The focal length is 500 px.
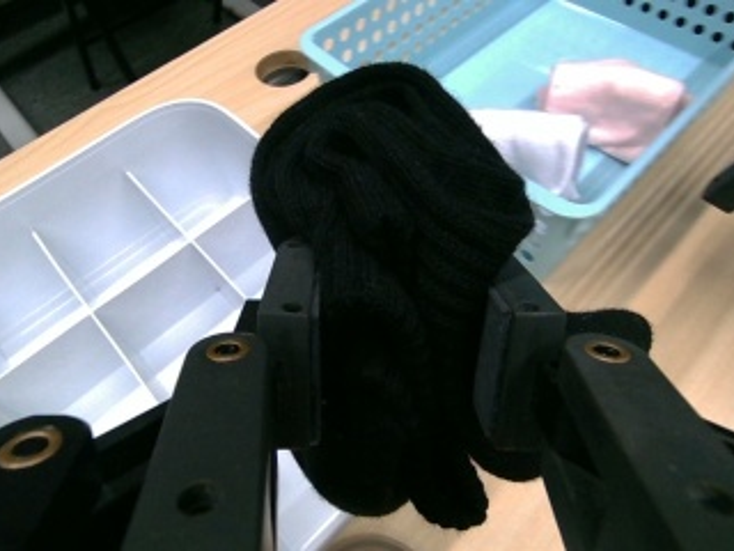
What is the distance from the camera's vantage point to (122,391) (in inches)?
11.01

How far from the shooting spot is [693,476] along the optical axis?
5.1 centimetres

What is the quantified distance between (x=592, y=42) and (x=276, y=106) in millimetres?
276

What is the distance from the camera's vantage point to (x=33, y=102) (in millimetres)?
1328

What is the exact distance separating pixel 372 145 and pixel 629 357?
0.176 feet

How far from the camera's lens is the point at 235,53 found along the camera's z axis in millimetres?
442

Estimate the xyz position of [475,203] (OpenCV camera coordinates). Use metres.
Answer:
(0.019, -0.013, 0.089)

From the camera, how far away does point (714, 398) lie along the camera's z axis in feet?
0.889

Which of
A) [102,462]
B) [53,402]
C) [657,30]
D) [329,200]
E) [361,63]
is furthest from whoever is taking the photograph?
[657,30]

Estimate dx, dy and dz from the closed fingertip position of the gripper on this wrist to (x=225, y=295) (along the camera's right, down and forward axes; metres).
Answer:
(-0.094, 0.010, 0.192)

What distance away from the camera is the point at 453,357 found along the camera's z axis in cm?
9.0

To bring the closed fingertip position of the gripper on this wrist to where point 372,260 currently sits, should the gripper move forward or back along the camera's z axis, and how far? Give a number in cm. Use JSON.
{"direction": "back", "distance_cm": 2.6}

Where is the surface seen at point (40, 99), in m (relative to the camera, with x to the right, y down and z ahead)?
(-0.895, -0.481, 1.332)

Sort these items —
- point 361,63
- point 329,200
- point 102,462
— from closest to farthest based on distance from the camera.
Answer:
point 102,462
point 329,200
point 361,63

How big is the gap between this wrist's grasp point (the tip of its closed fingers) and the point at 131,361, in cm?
18.3

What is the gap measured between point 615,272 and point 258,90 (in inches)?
12.11

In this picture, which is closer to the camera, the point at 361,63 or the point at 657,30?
the point at 361,63

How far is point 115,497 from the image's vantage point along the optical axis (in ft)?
0.202

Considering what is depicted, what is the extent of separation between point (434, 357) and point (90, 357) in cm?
23.9

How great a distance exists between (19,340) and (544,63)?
439mm

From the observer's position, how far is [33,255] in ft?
0.939

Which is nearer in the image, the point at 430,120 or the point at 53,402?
the point at 430,120

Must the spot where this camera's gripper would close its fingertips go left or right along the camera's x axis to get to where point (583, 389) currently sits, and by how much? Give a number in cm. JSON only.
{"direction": "right", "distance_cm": 2.1}

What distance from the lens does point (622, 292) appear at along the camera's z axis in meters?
0.306

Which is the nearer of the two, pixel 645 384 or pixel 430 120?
pixel 645 384

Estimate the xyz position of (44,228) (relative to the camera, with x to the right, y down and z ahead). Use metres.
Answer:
(-0.186, -0.027, 0.281)

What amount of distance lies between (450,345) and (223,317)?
235 mm
